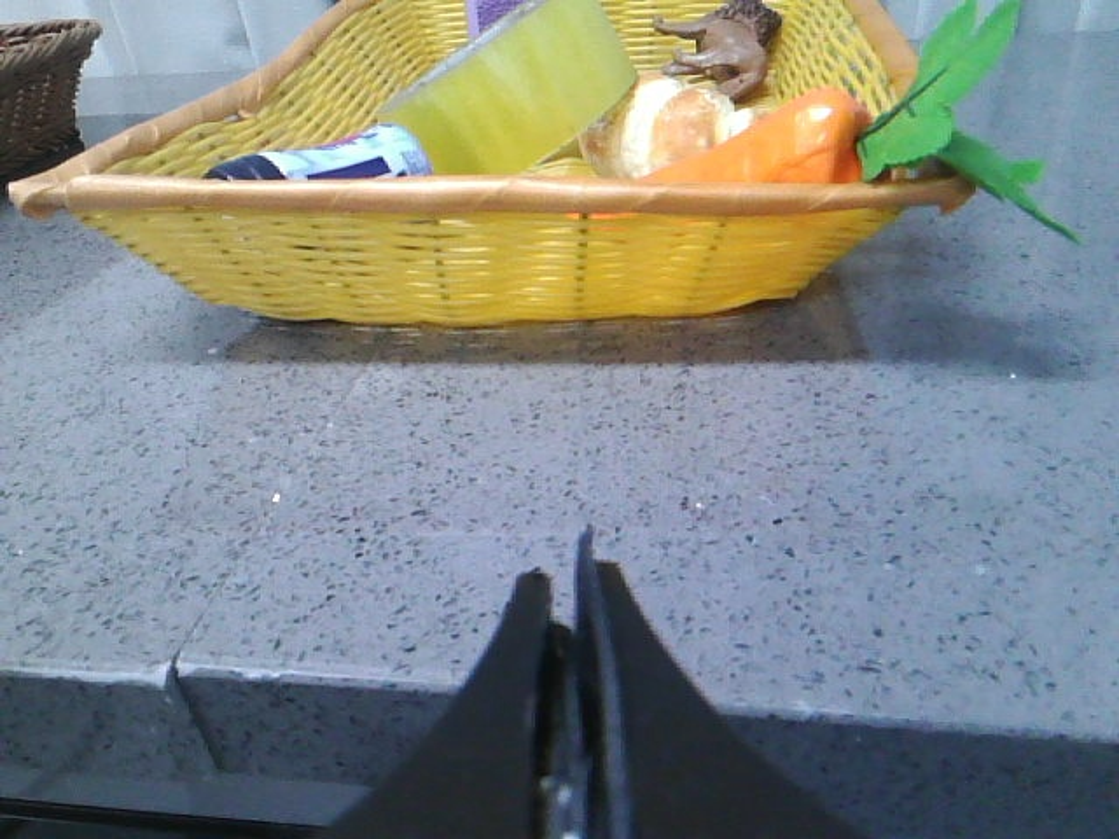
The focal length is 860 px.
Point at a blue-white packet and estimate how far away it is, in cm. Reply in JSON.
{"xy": [322, 163], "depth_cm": 32.3}
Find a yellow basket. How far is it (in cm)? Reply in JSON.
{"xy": [525, 261], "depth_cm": 27.5}
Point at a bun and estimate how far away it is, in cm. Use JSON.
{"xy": [674, 121], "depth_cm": 37.0}
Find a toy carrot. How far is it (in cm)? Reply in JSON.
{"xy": [771, 149], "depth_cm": 26.3}
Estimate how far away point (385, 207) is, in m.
0.257
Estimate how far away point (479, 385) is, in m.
0.285
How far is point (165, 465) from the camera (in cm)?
25.9
